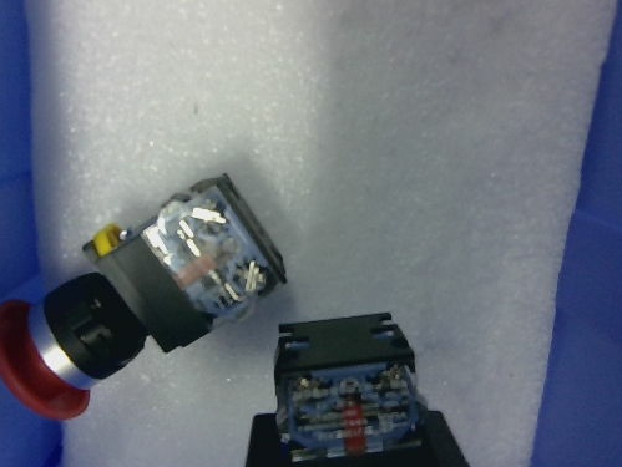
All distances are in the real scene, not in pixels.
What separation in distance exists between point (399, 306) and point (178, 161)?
0.084 meters

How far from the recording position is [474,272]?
187 mm

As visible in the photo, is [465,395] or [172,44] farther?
[465,395]

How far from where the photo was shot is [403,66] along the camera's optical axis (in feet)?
0.566

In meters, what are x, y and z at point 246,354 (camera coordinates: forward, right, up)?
(0.188, -0.021, -0.039)

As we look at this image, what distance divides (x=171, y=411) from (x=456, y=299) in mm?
101

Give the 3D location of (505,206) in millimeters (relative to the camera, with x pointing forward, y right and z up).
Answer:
(183, 61, 9)

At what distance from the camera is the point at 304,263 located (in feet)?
0.601

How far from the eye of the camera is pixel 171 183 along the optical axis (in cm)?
17.5

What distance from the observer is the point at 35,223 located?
6.89 inches

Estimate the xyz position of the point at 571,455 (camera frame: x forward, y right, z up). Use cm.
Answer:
(18.1, 8.2, -7.0)

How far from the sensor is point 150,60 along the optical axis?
0.547 feet

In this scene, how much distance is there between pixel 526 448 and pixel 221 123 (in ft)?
0.499

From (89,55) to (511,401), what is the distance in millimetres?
174

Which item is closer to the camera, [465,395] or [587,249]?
[587,249]

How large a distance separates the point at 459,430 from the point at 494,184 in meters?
0.085

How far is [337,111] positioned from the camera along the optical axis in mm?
174

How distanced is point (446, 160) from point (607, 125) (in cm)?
4.6

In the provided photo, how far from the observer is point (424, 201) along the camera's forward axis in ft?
0.595

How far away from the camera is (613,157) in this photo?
167mm

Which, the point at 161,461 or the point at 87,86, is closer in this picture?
the point at 87,86
